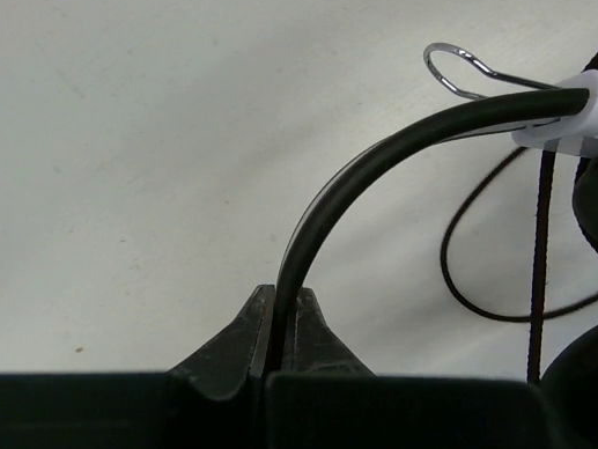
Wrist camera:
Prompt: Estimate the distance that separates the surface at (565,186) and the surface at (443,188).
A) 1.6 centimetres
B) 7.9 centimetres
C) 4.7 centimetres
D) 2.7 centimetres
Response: B) 7.9 centimetres

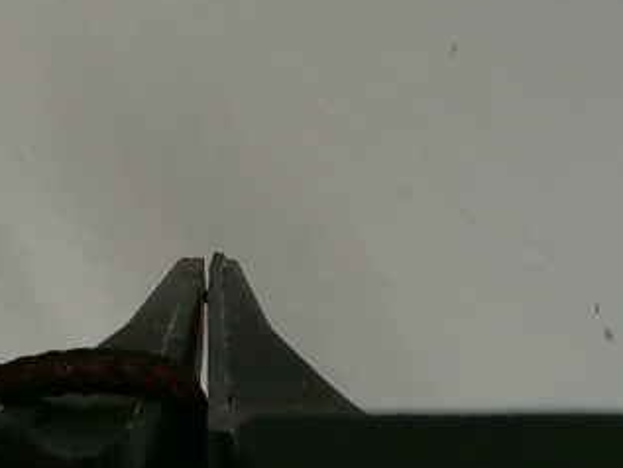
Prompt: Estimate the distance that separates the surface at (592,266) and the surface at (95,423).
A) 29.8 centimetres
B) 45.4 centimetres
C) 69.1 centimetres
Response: B) 45.4 centimetres

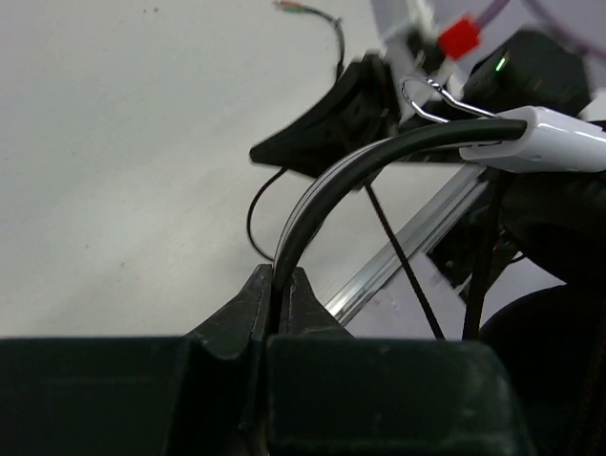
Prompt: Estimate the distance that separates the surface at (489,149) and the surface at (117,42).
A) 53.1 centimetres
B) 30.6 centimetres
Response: A) 53.1 centimetres

